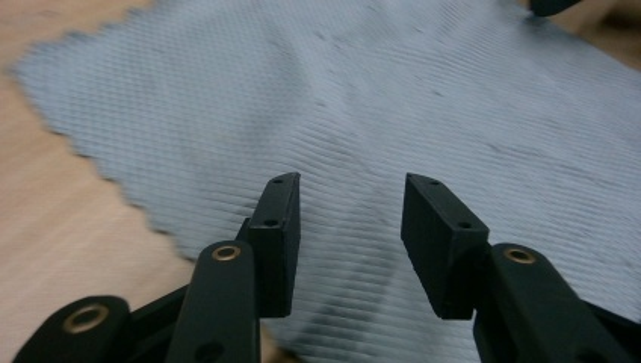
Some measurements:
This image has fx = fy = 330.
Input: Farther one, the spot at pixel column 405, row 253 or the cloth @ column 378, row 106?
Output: the cloth @ column 378, row 106
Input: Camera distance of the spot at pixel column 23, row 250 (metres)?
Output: 0.10 meters
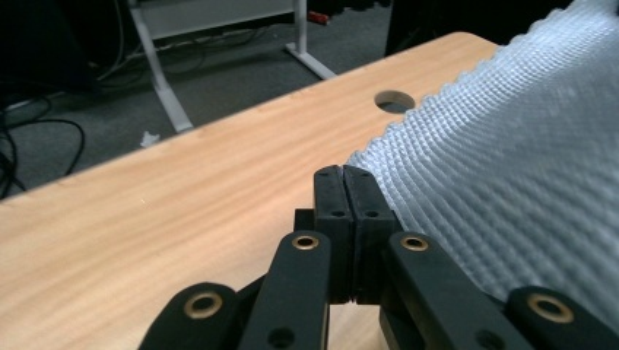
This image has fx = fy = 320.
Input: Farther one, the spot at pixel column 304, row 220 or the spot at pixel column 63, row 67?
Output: the spot at pixel column 63, row 67
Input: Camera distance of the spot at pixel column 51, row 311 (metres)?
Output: 0.21 meters
